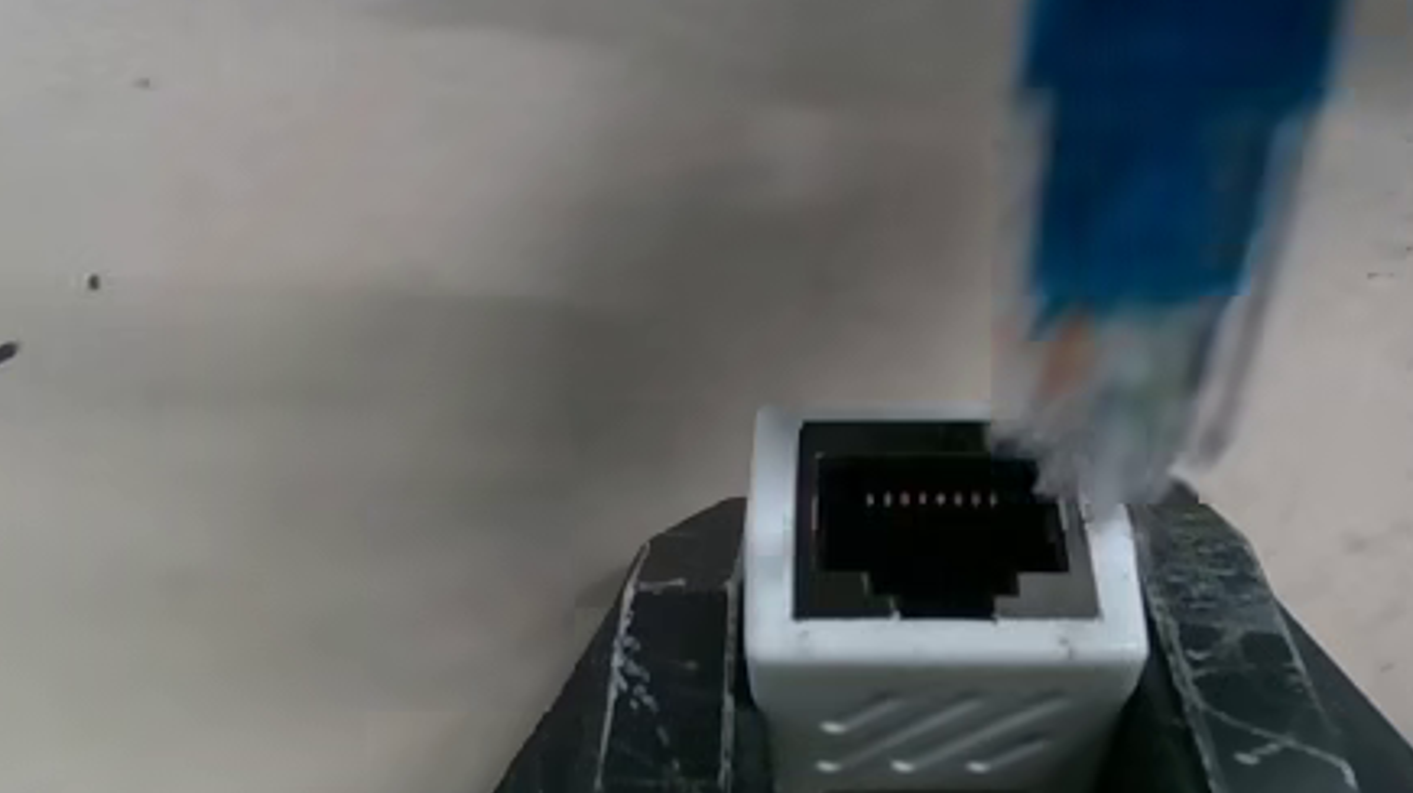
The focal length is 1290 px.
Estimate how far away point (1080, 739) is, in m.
0.07
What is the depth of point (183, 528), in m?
0.10
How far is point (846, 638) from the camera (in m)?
0.07
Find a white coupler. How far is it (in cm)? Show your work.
Location: (937, 648)
Edge pixels: (745, 664), (1141, 664)
Span in pixels = 1141 - 745 = 396 px
True span ≈ 2.1 cm
Depth = focal length × true span / span in pixels = 1290 × 2.1 / 396 = 6.8 cm
